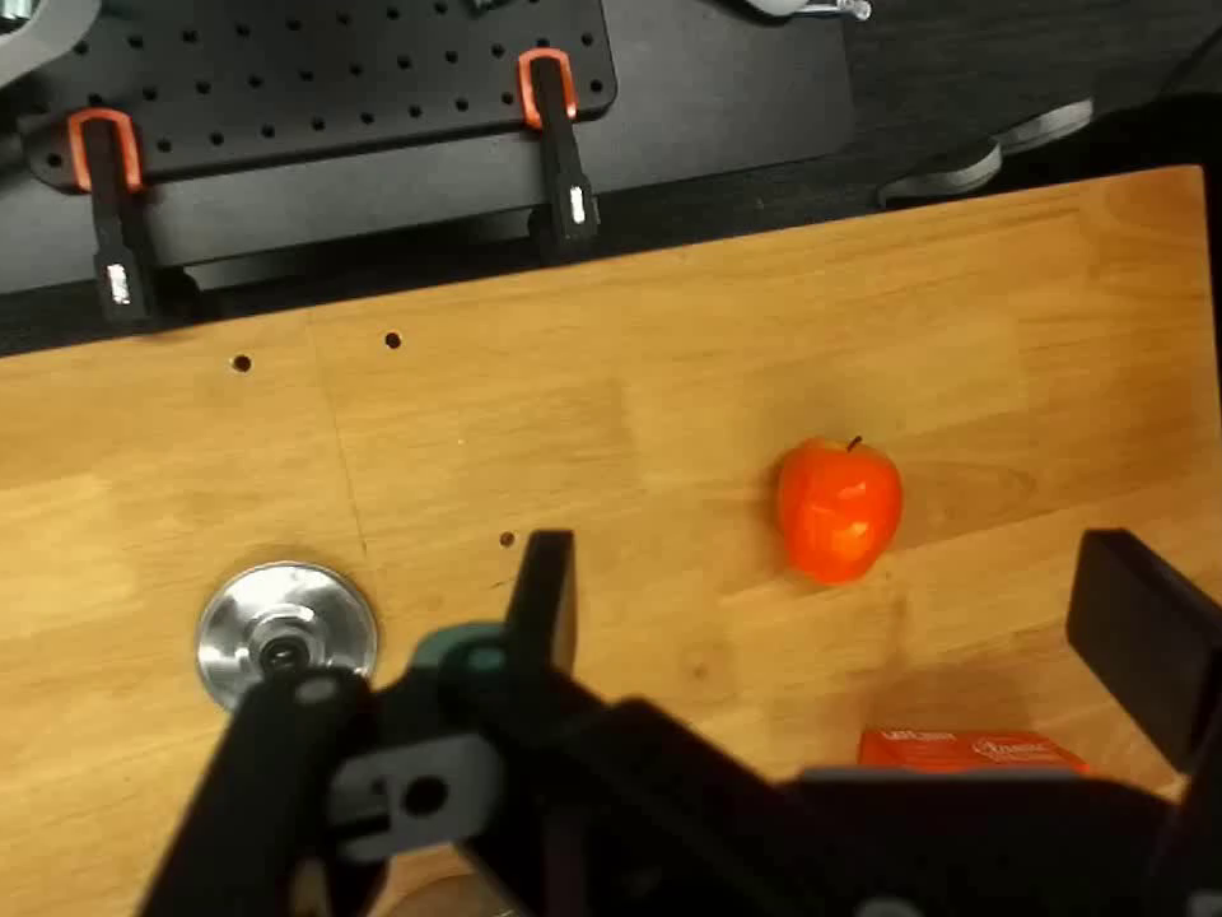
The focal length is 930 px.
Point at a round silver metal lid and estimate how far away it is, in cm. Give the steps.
Location: (285, 619)
Opposite edges: (196, 649), (367, 607)
Span in pixels = √((367 - 196)² + (649 - 607)²) = 176 px
Real span ≈ 9.1 cm
Distance from the camera = focal length · real span / span in pixels = 930 · 9.1 / 176 = 48.1 cm
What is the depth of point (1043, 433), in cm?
63.4
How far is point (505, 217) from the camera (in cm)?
59.2
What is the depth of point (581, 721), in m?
0.096
